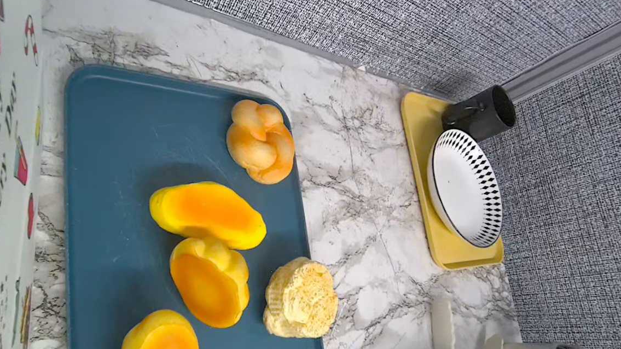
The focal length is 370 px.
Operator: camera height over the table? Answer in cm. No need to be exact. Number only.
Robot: 38
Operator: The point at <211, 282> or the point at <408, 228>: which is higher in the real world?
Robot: point at <211, 282>
